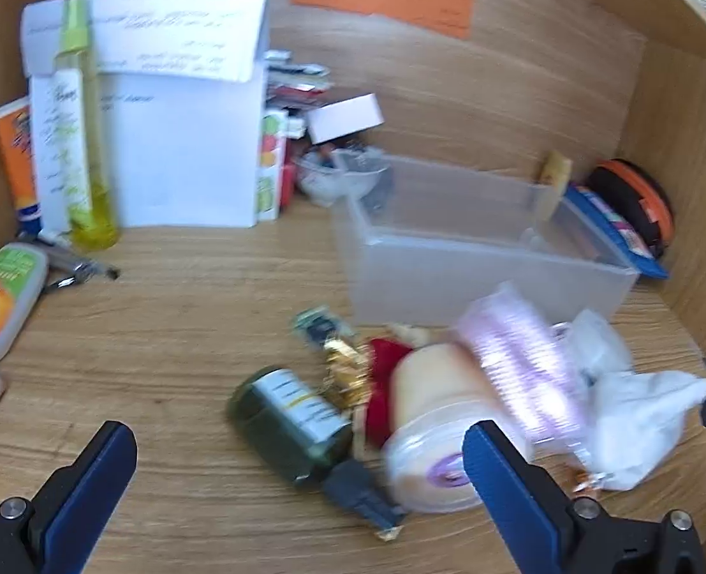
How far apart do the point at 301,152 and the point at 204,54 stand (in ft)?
0.53

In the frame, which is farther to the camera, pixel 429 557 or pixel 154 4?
pixel 154 4

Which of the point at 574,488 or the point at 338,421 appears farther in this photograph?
the point at 574,488

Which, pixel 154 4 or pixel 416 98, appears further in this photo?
pixel 416 98

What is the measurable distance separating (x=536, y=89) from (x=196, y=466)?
22.12 inches

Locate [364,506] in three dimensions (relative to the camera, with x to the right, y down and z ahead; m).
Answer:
(0.007, 0.093, 0.150)

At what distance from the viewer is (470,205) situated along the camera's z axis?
1.312 ft

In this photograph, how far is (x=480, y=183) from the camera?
0.39 m

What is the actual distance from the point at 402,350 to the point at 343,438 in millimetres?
80

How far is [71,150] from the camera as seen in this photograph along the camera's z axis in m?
0.23

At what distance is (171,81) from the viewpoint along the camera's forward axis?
10.19 inches

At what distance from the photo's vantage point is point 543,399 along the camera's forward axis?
0.16 m

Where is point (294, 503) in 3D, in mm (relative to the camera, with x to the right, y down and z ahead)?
(-25, 102, 164)

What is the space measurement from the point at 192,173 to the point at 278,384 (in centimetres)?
22.6

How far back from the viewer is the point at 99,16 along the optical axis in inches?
7.53

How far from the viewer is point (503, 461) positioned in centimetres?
8.8

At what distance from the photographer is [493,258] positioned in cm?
24.9

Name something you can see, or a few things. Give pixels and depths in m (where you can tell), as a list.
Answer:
- tall yellow-green spray bottle (78,124): 0.219 m
- white lid (435,430): 0.148 m
- dark green bottle (294,424): 0.157 m
- clear plastic bin (479,277)
- white cloth pouch (639,424)
